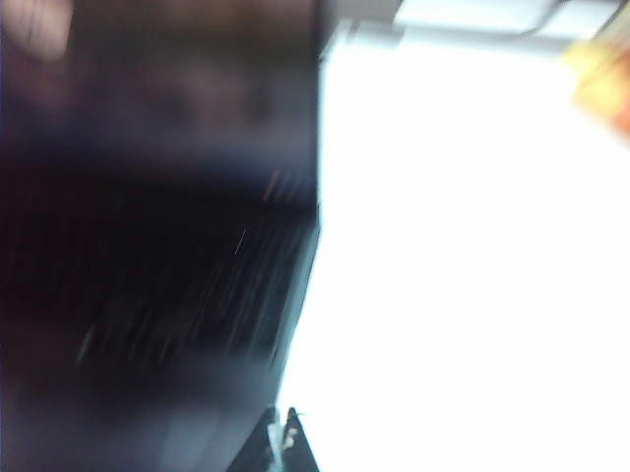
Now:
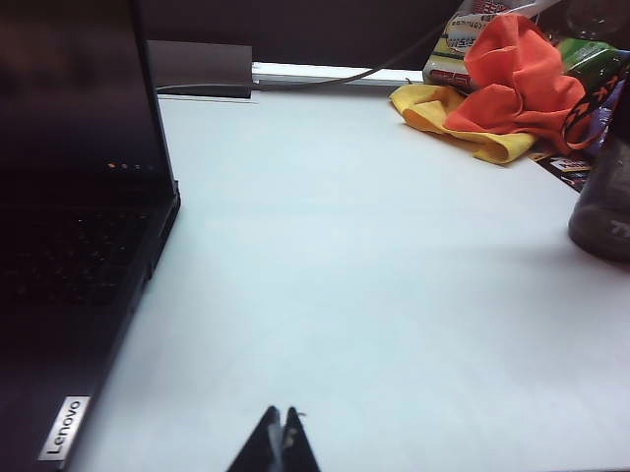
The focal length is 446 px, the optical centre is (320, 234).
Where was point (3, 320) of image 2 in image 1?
[182, 368]
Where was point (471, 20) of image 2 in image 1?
out of view
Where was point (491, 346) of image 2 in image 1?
out of view
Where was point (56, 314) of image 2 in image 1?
[225, 367]
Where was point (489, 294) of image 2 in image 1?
out of view
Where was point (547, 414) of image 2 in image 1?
out of view
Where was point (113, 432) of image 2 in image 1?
out of view
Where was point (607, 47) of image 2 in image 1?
out of view
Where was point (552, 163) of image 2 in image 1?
out of view
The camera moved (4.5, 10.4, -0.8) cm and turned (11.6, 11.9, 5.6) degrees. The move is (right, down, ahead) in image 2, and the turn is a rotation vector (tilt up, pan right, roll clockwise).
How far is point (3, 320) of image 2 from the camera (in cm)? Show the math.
Same point in image 1: (182, 368)
Lens distortion: small
Corrected for the turn = (182, 368) rotated by (-11.6, -11.9, -5.6) degrees = (74, 515)
Shift in y = 515 − 320 = 195 px
Pixels from centre = 515 − 234 = 281 px
Depth = (focal length × move down − pixels from centre × move ahead) / shift = (446 × 10.4 − 281 × (-0.8)) / 195 = (4638.4 − (-224.8)) / 195 = 4863.2 / 195 = 24.9 cm
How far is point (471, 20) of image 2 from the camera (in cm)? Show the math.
Same point in image 1: out of view, so can't triangulate
Estimated depth ≈ 64.4 cm
